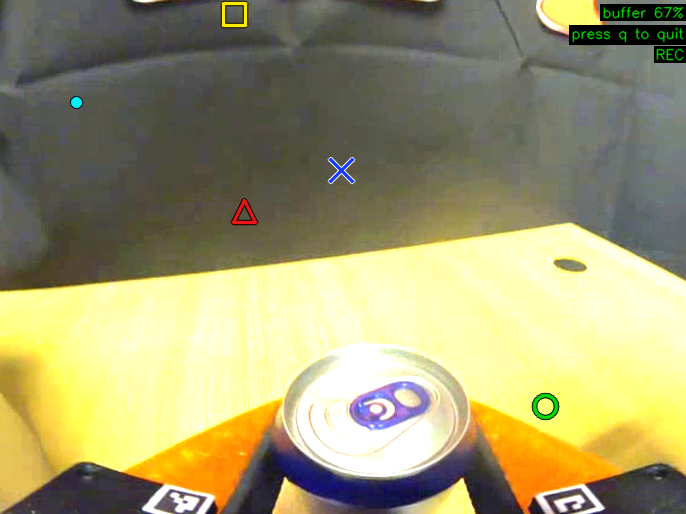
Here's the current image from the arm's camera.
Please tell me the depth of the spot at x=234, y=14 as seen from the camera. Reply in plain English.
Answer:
Depth: 15.2 cm.
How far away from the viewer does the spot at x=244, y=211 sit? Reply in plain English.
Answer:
Looks like 22.7 cm.
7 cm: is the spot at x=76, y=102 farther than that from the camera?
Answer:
Yes
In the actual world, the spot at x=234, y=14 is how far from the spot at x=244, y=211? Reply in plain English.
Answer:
13.0 cm
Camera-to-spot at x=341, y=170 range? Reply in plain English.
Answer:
That's 22.8 cm.
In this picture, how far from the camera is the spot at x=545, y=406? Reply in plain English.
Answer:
Somewhere near 13.3 cm.
